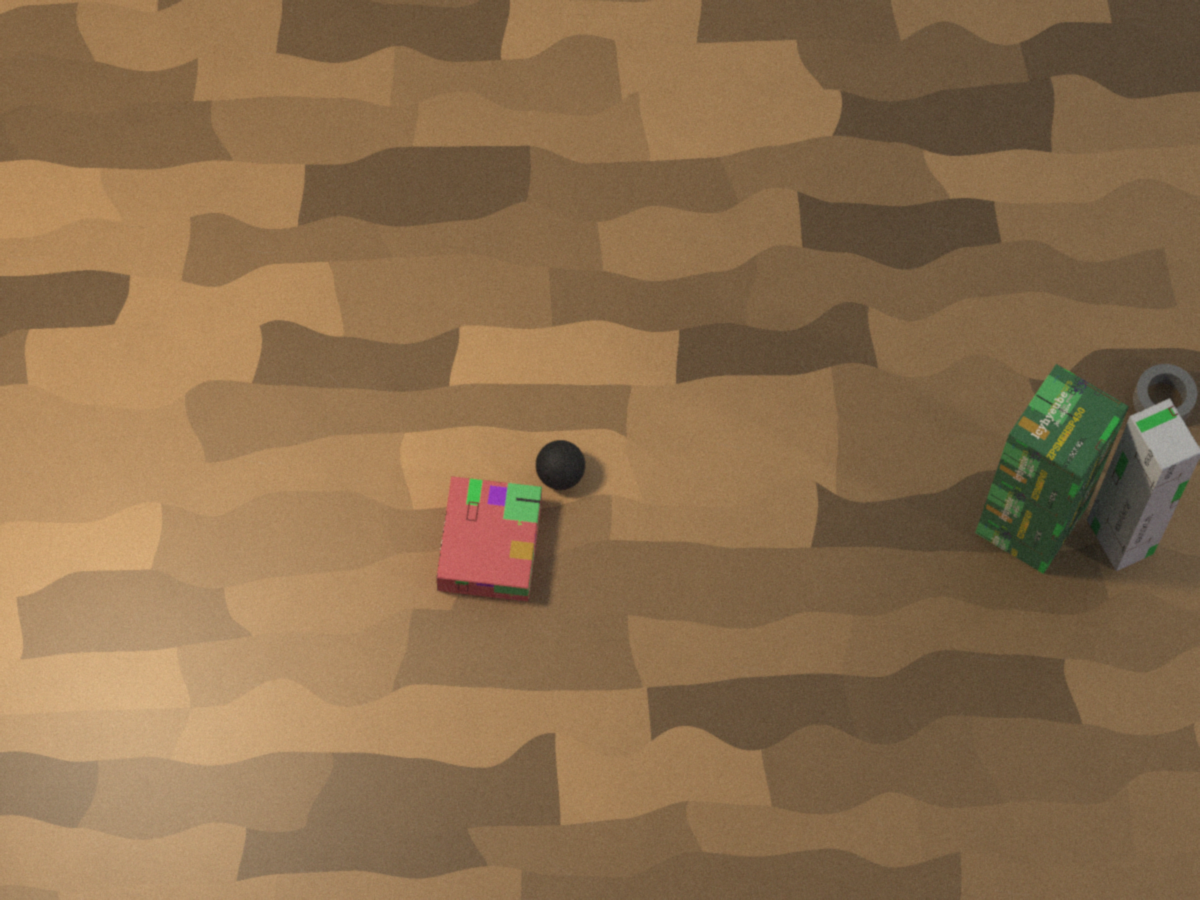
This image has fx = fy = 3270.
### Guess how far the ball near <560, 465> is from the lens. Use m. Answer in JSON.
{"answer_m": 2.57}

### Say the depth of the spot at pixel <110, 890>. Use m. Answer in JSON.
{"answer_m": 2.46}

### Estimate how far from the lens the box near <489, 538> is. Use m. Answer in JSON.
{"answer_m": 2.55}

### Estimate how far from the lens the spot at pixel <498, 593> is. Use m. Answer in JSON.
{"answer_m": 2.55}

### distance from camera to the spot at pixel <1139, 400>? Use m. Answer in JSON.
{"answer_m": 2.62}

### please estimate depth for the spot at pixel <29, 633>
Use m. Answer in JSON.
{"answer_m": 2.54}

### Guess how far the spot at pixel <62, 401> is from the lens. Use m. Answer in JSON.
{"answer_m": 2.62}

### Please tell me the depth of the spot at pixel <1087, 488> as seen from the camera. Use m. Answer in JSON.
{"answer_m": 2.50}

